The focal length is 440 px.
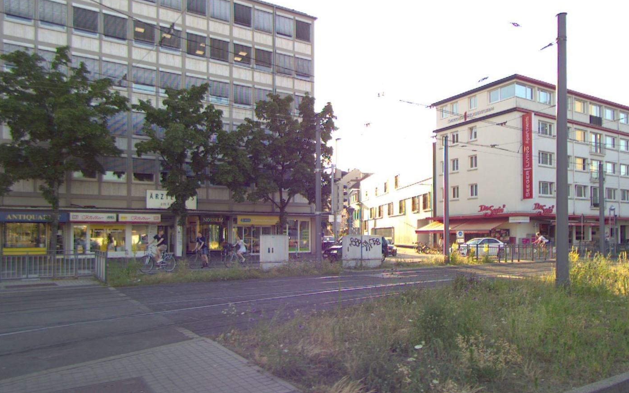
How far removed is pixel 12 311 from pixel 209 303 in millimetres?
3712

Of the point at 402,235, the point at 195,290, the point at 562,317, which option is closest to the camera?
the point at 562,317

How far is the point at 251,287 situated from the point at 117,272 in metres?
4.75

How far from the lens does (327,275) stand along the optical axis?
16.2 metres

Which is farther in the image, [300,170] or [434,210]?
[434,210]

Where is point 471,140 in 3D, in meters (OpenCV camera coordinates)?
(16.01, -5.43, 44.87)

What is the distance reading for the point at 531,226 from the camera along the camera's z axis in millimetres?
41192

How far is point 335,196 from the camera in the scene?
18525 mm

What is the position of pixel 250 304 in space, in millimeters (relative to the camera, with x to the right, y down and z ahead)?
(-1394, 2282, 9627)

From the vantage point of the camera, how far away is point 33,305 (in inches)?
372

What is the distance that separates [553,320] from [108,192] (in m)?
29.9

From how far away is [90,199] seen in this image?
30.0 meters

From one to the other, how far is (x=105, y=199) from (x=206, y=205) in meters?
6.82

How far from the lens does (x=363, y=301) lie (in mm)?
8922

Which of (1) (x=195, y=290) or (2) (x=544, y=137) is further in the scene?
(2) (x=544, y=137)

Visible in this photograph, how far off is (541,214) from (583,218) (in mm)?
3529

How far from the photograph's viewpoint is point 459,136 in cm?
4627

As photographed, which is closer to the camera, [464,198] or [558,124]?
[558,124]

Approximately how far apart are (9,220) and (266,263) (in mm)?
19927

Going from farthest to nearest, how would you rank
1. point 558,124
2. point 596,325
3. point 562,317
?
point 558,124 > point 562,317 > point 596,325

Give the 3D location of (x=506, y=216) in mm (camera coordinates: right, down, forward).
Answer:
(17646, 1793, 39966)

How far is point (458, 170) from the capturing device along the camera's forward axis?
4616 centimetres

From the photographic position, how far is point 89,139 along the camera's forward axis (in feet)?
79.9
